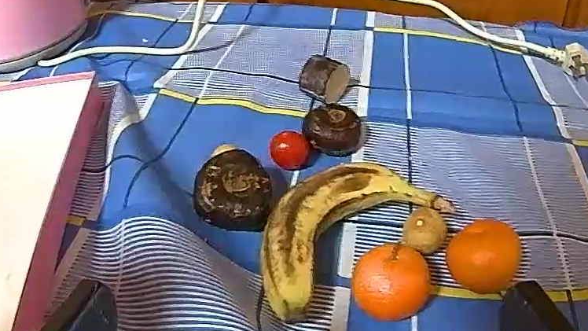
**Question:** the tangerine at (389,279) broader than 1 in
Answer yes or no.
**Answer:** Yes.

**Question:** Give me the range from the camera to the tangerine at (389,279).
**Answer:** It's roughly 8.7 in from the lens.

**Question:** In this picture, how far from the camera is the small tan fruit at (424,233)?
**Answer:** Its depth is about 10.2 in.

